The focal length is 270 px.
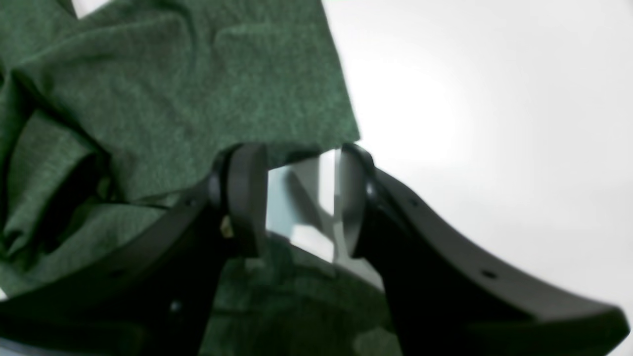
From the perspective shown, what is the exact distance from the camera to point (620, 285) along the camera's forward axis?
122 millimetres

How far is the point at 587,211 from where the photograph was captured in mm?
119

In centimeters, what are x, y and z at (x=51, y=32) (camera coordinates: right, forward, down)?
(-12.1, 12.1, -6.7)

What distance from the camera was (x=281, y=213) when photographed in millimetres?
134

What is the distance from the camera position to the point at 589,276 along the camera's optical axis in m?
0.123

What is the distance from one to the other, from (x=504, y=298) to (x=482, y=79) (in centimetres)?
10.3

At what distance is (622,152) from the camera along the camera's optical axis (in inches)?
4.52

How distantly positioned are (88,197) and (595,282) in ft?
0.794

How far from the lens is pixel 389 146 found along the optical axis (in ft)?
0.407

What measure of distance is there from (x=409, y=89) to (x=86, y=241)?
6.30 inches

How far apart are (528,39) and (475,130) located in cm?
4.2

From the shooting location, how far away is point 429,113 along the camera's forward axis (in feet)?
0.396

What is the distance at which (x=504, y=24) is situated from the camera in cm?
11.3

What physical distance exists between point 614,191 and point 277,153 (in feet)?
0.491

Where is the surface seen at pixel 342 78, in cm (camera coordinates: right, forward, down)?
(1.2, 12.2, -4.5)

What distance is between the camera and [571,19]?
0.110m

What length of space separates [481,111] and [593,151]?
0.051 meters

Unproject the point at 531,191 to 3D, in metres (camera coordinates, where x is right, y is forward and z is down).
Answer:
(0.097, 0.121, 0.006)
